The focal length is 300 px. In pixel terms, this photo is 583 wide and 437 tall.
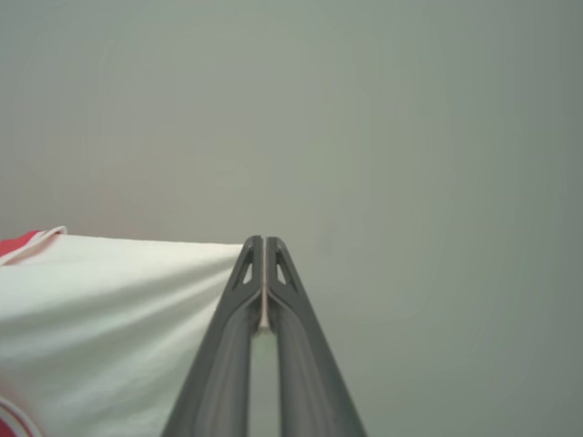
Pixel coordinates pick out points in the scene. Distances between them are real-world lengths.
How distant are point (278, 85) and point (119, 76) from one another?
6.42 inches

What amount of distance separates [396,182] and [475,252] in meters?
0.13

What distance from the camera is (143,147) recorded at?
0.31 meters

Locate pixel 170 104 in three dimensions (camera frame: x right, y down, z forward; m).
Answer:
(-0.126, -0.121, 0.298)

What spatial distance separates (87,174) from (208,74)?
0.18 metres

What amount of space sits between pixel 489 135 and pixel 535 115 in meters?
0.05

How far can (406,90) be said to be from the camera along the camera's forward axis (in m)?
0.32

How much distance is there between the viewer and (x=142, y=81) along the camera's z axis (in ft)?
0.94

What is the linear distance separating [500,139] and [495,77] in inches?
2.53

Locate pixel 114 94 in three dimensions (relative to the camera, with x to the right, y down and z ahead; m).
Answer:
(-0.184, -0.130, 0.288)

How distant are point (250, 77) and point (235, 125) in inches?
1.99

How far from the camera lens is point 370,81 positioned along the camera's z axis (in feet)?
1.06

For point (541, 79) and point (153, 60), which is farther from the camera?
point (541, 79)

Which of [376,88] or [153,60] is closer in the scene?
[153,60]

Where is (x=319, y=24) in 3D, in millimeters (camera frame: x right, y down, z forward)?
(28, -197, 304)

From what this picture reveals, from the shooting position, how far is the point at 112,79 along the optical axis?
281 mm

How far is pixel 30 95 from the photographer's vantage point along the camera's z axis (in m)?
0.28

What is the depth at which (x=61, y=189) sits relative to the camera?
0.32 m

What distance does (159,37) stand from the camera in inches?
11.30

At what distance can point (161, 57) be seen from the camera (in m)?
0.28
